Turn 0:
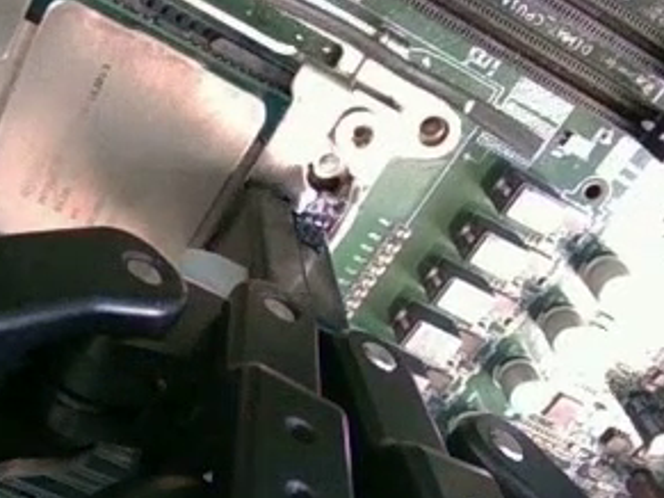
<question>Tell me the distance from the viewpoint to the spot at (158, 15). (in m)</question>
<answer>0.142 m.</answer>
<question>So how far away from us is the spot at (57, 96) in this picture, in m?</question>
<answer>0.141 m.</answer>
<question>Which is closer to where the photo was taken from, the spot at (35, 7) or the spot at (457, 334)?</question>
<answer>The spot at (35, 7).</answer>
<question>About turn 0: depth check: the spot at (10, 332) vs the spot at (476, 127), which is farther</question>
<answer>The spot at (476, 127).</answer>
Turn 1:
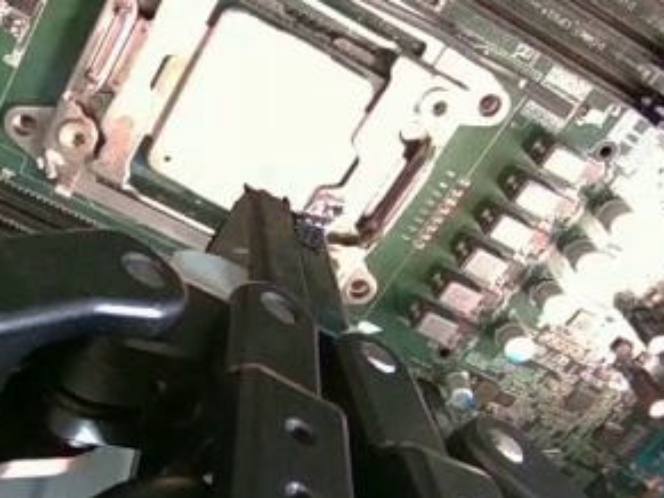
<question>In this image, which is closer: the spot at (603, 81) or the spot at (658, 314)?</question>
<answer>The spot at (603, 81).</answer>
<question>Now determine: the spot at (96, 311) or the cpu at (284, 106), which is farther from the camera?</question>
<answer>The cpu at (284, 106).</answer>
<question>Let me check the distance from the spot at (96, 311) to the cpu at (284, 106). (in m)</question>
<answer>0.115 m.</answer>
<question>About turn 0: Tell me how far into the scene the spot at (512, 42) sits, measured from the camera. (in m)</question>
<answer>0.154 m.</answer>
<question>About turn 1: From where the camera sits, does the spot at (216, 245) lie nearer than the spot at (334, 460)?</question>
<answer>No.</answer>
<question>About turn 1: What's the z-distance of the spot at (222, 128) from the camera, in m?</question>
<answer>0.207 m.</answer>
